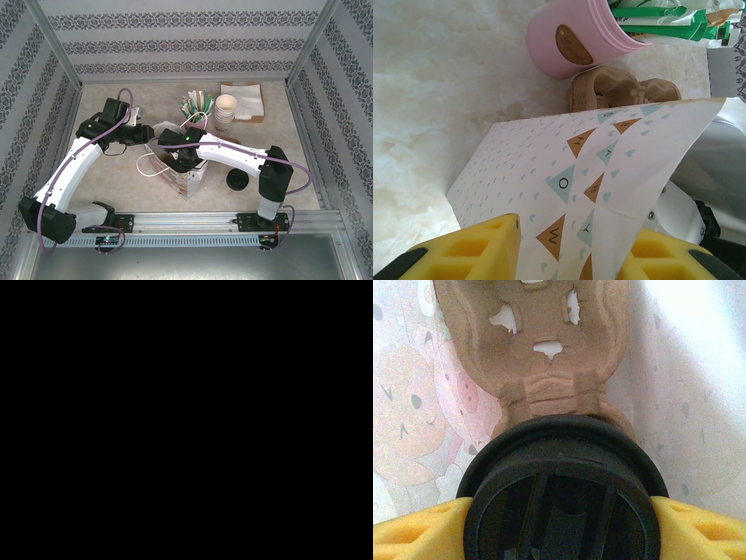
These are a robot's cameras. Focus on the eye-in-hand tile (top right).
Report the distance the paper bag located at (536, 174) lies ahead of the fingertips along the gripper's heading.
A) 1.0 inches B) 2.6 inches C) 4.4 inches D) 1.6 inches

D)

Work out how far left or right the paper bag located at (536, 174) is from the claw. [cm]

Left by 1.2 centimetres

